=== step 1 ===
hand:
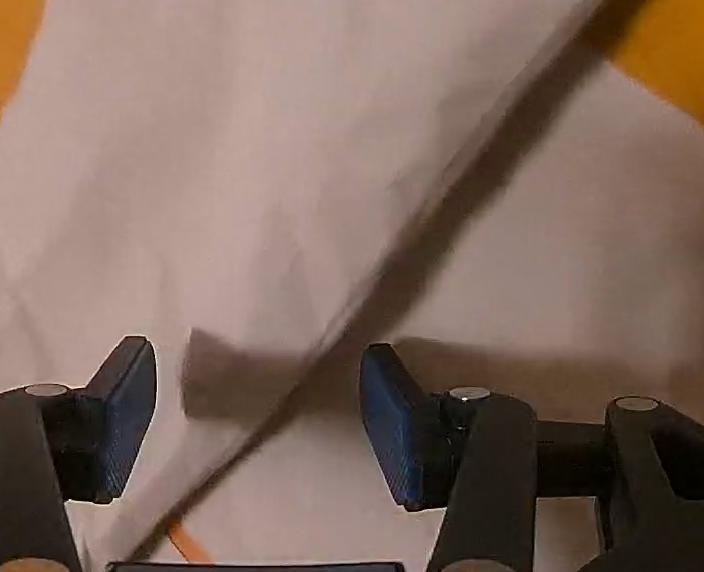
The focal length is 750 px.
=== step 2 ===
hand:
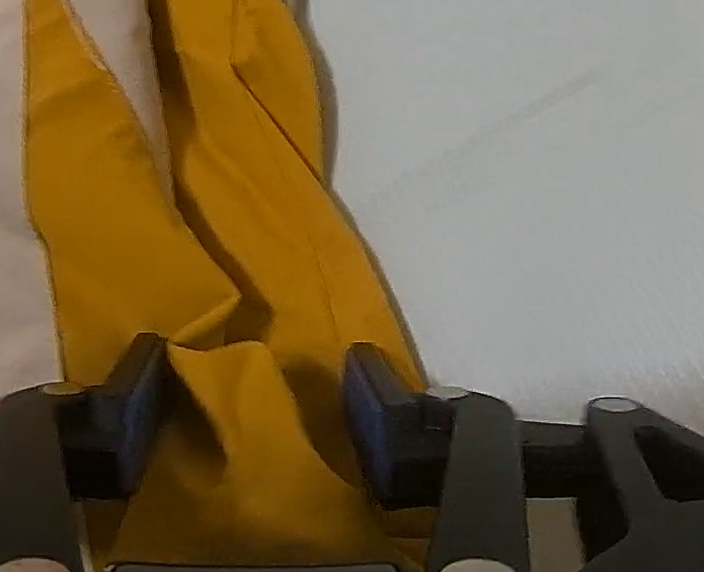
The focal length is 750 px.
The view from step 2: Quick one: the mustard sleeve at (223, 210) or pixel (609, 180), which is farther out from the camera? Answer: Pixel (609, 180)
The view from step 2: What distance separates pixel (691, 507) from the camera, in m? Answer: 0.069 metres
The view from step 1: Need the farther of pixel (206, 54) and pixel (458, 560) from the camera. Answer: Pixel (206, 54)
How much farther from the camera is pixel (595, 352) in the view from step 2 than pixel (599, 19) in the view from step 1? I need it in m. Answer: 0.025 metres
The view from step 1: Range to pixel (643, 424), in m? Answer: 0.090 metres
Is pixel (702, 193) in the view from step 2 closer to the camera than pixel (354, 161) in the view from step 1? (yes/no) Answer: No
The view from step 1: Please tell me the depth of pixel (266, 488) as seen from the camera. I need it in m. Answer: 0.191 metres
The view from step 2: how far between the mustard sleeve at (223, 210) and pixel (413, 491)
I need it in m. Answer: 0.092 metres
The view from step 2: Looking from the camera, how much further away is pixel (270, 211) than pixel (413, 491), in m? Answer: 0.074 metres
